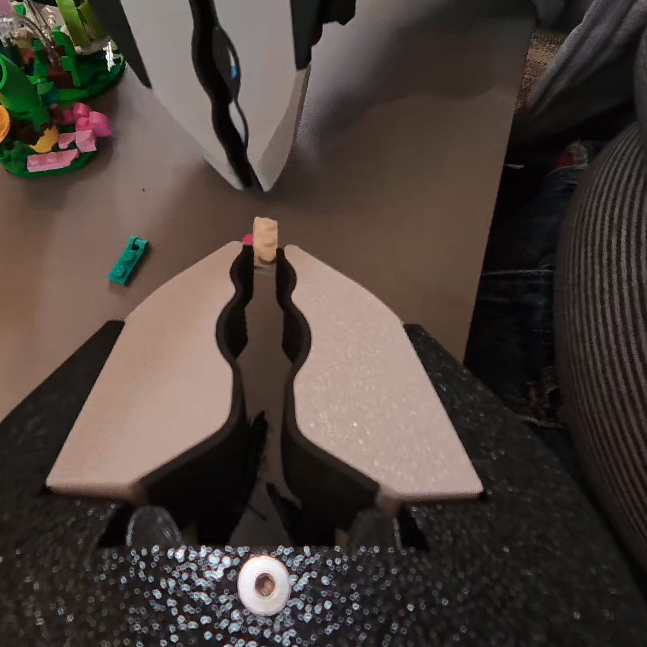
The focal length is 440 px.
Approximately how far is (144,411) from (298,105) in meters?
0.132

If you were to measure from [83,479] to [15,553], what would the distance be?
0.038 ft

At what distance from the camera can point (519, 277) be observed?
0.272 m

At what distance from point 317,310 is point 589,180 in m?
0.221

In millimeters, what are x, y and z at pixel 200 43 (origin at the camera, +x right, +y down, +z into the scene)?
(-45, -103, 145)

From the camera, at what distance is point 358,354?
0.296ft

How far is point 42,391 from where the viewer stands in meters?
0.073

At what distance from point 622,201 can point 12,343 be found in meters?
0.271

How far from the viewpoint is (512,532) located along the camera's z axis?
66 millimetres

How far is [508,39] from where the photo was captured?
268mm

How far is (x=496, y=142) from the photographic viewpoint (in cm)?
23.3

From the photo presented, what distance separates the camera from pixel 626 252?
20.6 cm

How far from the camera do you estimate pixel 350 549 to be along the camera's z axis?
6.0 cm

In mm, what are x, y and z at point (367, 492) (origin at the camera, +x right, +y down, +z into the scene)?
(6, 25, 69)

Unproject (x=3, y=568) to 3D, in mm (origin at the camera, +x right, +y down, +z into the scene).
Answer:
(-40, 30, 52)

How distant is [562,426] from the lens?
247 mm

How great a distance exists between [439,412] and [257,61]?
132 millimetres

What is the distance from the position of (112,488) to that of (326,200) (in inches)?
6.65
